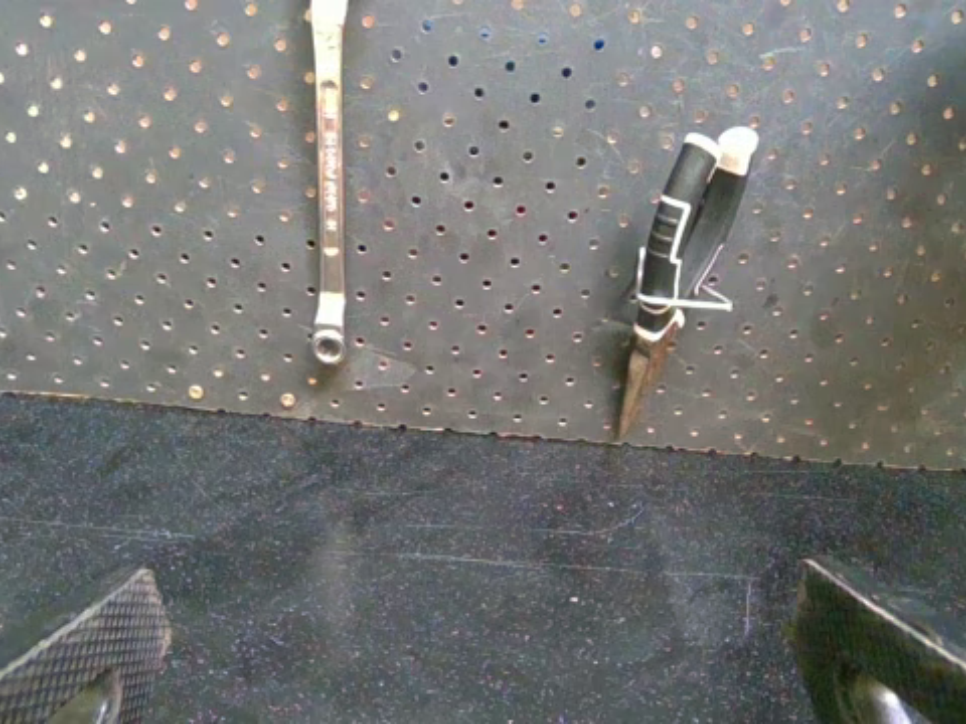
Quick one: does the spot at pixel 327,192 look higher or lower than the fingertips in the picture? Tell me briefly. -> In the picture, the spot at pixel 327,192 appears higher than the fingertips.
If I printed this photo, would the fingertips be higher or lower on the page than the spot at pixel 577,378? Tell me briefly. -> The fingertips are lower in the photo.
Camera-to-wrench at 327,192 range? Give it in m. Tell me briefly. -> 0.316 m from the camera.
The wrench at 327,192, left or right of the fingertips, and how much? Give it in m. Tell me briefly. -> From here, 0.073 m left.
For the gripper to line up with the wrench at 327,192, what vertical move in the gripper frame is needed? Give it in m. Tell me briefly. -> Approximately 0.010 m up.
